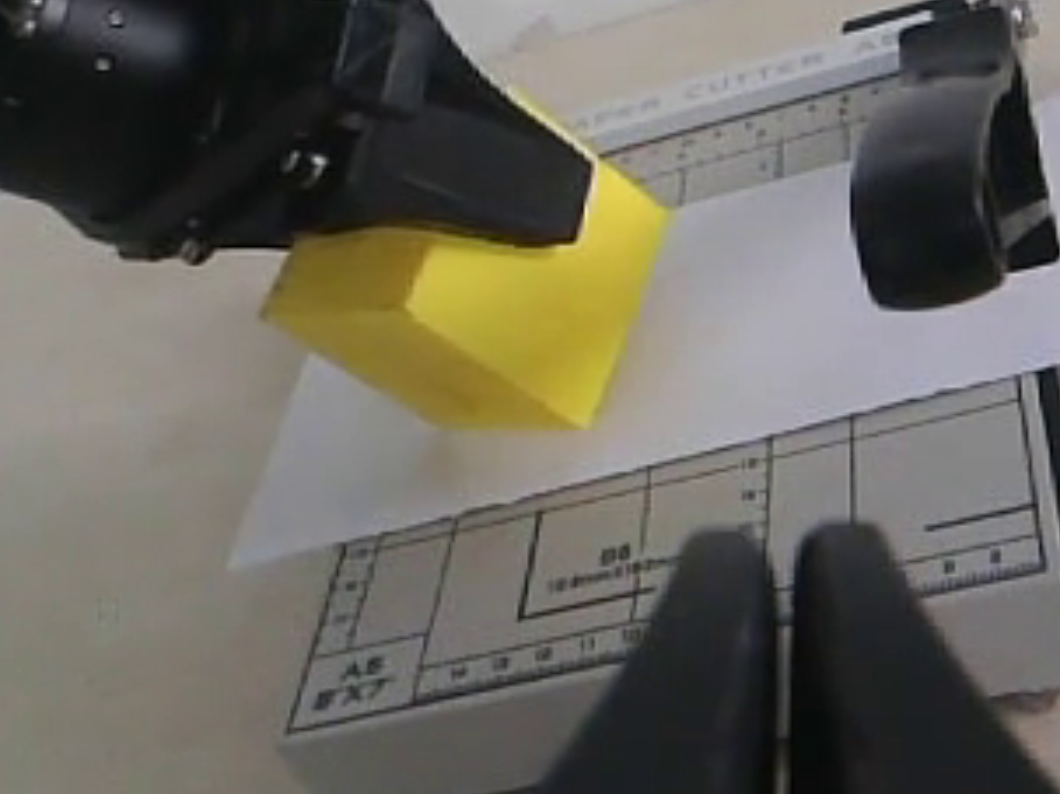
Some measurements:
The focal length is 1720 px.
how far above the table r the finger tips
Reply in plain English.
The tips are 211 millimeters up.
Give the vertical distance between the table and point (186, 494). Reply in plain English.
Its height is 0 millimeters.
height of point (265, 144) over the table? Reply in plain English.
Its height is 154 millimeters.
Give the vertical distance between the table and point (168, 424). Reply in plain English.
It's 0 millimeters up.
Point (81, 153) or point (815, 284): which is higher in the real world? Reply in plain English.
It's point (81, 153).
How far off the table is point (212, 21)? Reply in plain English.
Its height is 176 millimeters.
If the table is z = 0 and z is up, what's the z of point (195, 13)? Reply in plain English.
Its height is 179 millimeters.
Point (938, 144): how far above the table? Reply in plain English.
It's 175 millimeters up.
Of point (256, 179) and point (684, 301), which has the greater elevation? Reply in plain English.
It's point (256, 179).
